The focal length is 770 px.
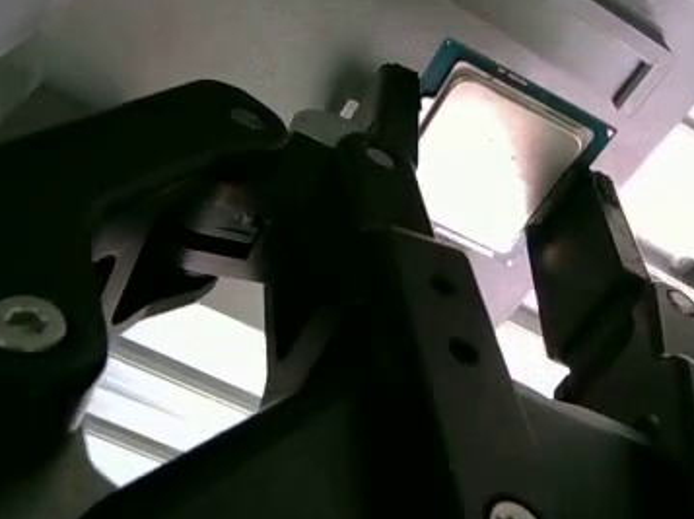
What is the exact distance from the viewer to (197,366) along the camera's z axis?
0.850 ft

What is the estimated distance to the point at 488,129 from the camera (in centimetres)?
14.1

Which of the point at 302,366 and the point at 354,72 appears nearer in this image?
the point at 302,366

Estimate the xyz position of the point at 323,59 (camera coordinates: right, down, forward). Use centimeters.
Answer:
(-0.5, -4.8, 18.4)

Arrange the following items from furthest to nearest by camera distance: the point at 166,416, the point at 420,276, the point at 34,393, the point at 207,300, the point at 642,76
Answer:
the point at 166,416 → the point at 207,300 → the point at 642,76 → the point at 420,276 → the point at 34,393

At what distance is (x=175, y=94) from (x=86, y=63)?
0.315 ft

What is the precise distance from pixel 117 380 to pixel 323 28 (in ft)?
0.484

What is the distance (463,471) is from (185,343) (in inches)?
7.74

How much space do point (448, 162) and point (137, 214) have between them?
68 mm

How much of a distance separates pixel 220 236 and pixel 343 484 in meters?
0.049

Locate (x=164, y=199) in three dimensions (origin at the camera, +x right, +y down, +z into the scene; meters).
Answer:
(-0.022, -0.008, 0.098)

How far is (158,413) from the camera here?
10.87 inches

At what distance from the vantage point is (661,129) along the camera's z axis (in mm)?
184

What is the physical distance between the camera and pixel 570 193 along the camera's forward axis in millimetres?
147

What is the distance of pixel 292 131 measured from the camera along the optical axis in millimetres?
120

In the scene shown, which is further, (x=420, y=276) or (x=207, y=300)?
(x=207, y=300)

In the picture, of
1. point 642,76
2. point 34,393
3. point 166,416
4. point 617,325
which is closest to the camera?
point 34,393

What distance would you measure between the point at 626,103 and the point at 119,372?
18.4cm

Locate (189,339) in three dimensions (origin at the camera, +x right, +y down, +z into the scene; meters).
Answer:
(-0.049, 0.025, 0.252)

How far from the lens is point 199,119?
10.6 centimetres

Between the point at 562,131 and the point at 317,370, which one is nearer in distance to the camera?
the point at 317,370

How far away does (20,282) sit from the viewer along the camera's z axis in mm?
74

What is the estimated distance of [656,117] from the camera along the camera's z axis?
182mm
